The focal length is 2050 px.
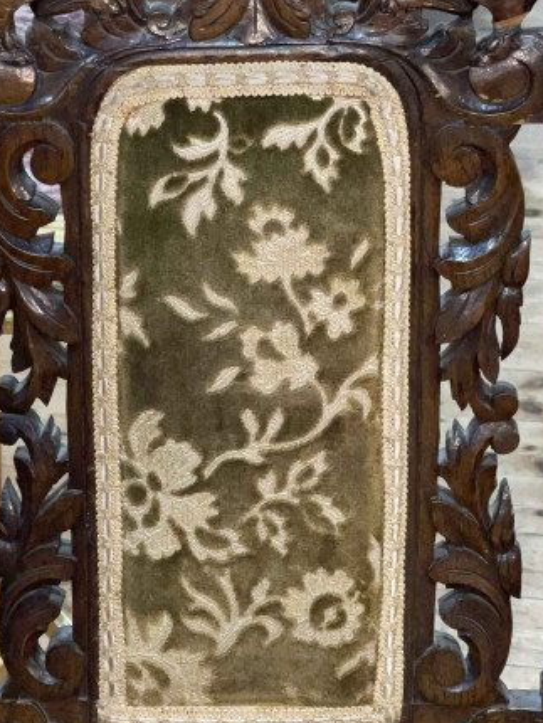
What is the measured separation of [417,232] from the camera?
120cm

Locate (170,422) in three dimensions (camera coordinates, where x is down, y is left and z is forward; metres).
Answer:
(0.04, 0.06, 1.23)

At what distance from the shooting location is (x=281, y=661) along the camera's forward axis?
1.29 metres

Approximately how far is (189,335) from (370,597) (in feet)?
0.68

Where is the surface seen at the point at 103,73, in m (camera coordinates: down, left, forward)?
(-0.16, 0.10, 1.16)

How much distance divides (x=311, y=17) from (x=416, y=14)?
0.06m

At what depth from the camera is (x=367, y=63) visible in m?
1.16

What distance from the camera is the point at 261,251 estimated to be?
1185 millimetres

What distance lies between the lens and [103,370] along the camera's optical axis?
1.22 m

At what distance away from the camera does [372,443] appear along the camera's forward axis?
1.24 metres

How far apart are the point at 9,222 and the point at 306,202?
7.0 inches

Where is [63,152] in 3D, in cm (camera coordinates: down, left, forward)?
(-12, 12, 118)

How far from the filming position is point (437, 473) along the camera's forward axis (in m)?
1.26

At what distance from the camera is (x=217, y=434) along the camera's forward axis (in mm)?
1228

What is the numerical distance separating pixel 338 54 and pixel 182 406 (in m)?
0.23

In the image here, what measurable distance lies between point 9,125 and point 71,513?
0.24m

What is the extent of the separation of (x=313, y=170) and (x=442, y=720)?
1.21 feet

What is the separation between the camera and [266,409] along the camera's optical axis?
1.22 metres
